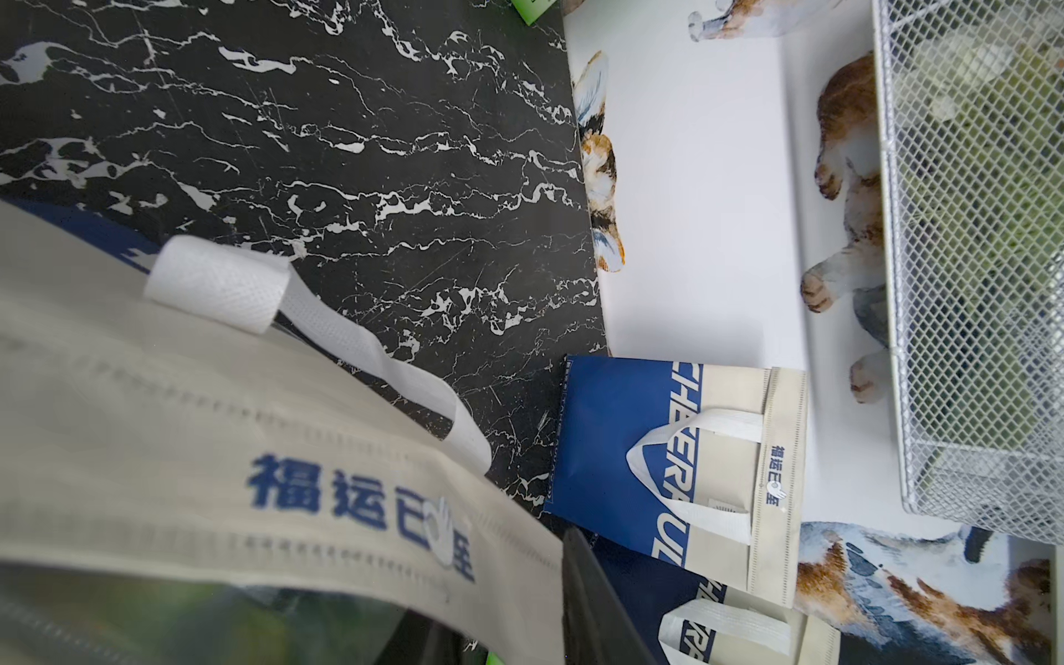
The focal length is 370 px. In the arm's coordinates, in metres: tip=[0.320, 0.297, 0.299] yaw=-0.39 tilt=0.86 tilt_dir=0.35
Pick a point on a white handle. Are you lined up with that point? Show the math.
White handle: at (718, 518)
Spot straight below the gripper: (519, 549)
Offset right in the image ≈ 0.312 m
Offset up in the image ≈ -0.087 m (measured parallel to the ground, though from here the point appears above the landing spot)
Image right, in the arm's axes = (cos(yaw), sin(yaw)) = (cos(-0.39), sin(-0.39)) = (0.925, -0.380)
Image up, in the arm's axes = (-sin(yaw), cos(yaw)) = (0.380, 0.925)
Move = offset right × image right + offset up × image up = 0.312 × (0.925, -0.380) + (-0.087) × (0.380, 0.925) = (0.256, -0.199) m
Target = tip + move = (0.320, 0.297) + (0.256, -0.199) = (0.576, 0.098) m
Length of the move = √(0.256² + (-0.199)²) = 0.324 m
Lined up (within 0.02 m)? 0.324 ≥ 0.02, so no
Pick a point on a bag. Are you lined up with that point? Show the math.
Bag: at (689, 488)
Spot straight below the gripper: (519, 549)
Offset right in the image ≈ 0.320 m
Offset up in the image ≈ -0.071 m (measured parallel to the ground, though from here the point appears above the landing spot)
Image right, in the arm's axes = (cos(yaw), sin(yaw)) = (cos(-0.39), sin(-0.39)) = (0.925, -0.380)
Image up, in the arm's axes = (-sin(yaw), cos(yaw)) = (0.380, 0.925)
Move = offset right × image right + offset up × image up = 0.320 × (0.925, -0.380) + (-0.071) × (0.380, 0.925) = (0.269, -0.187) m
Target = tip + move = (0.320, 0.297) + (0.269, -0.187) = (0.589, 0.110) m
Length of the move = √(0.269² + (-0.187)²) = 0.328 m
Lined up (within 0.02 m)? 0.328 ≥ 0.02, so no
